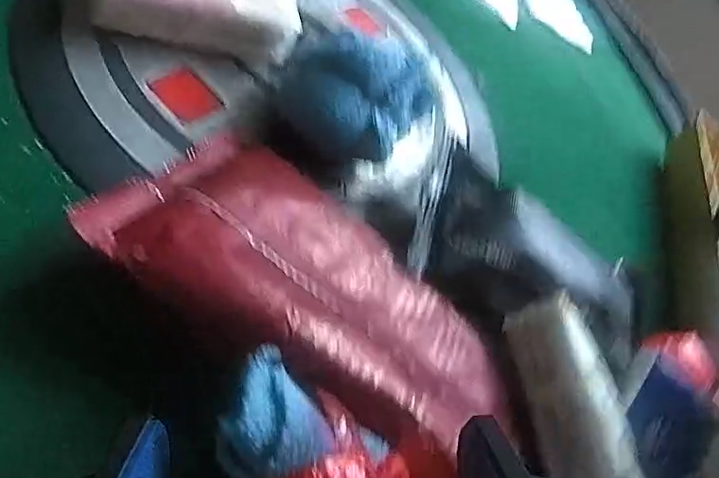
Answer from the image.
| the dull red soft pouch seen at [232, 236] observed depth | 5.9 inches. |
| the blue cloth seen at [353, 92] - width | 2.0 inches. |
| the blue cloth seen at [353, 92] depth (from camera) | 7.8 inches. |
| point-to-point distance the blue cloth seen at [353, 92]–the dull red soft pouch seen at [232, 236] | 3.2 inches. |
